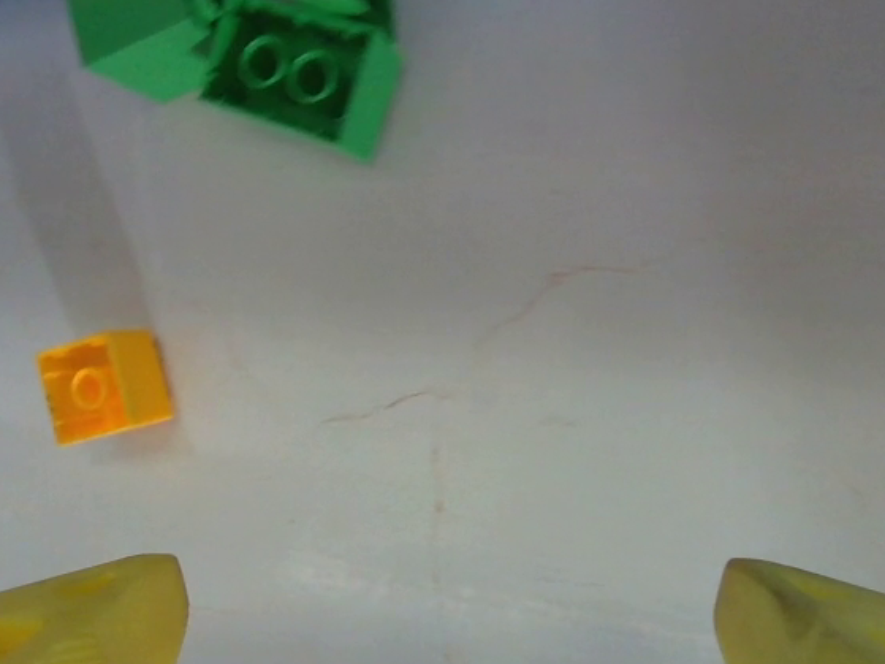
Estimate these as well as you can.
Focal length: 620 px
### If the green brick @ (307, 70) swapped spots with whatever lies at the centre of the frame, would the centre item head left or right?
Left

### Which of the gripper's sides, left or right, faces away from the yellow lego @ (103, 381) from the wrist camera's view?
Right

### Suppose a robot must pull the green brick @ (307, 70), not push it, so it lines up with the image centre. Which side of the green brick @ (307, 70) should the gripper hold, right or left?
Right

